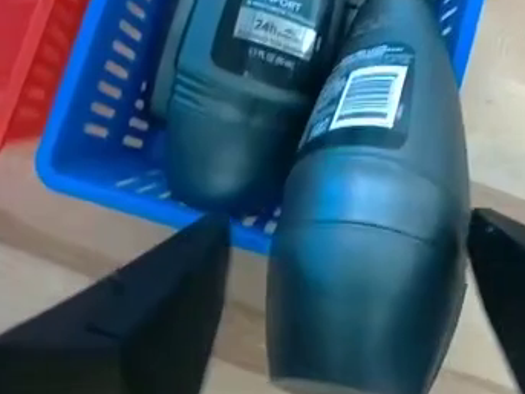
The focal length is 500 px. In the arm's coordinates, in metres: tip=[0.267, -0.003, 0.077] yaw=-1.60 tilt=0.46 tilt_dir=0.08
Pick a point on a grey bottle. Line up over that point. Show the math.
Grey bottle: pixel (369, 187)
Where the gripper would land: (360, 239)
Offset right in the image ~ 0.002 m
Offset up in the image ~ 0.010 m
Image right, in the arm's axes = (cos(yaw), sin(yaw)) = (cos(-1.60), sin(-1.60)) = (-0.029, -1.000)
Image up, in the arm's axes = (-sin(yaw), cos(yaw)) = (1.000, -0.029)
Move = offset right * image right + offset up * image up = 0.002 * (-0.029, -1.000) + 0.010 * (1.000, -0.029) = (0.010, -0.002) m
New position = tip + move = (0.267, -0.003) + (0.010, -0.002) = (0.277, -0.005) m
Distance to move = sqrt(0.010**2 + (-0.002)**2) = 0.010 m
Already lined up (within 0.02 m)? 0.010 < 0.02, so yes
